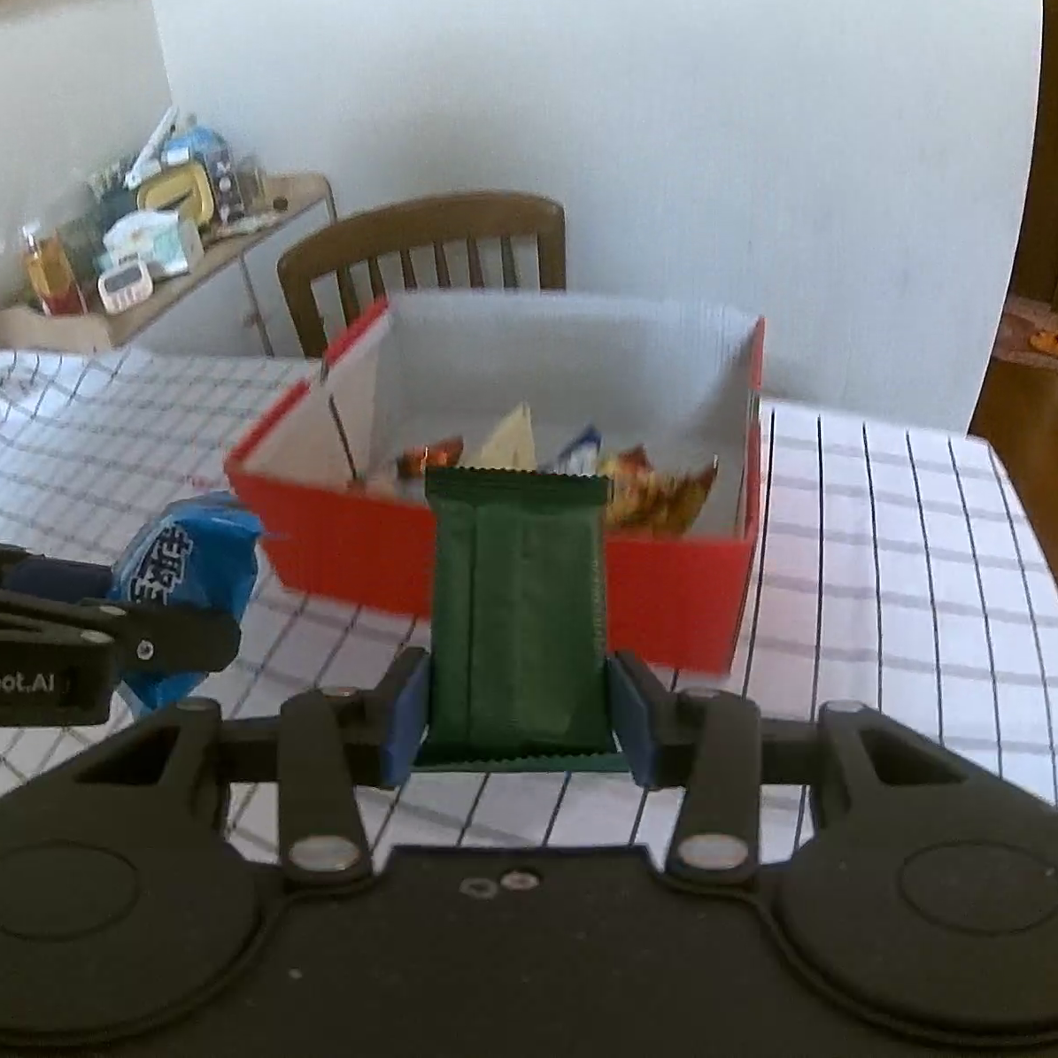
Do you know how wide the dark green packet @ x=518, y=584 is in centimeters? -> 4.0cm
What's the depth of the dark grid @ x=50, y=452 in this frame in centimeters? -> 58.8cm
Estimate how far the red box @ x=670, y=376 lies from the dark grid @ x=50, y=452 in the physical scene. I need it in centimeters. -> 63.9cm
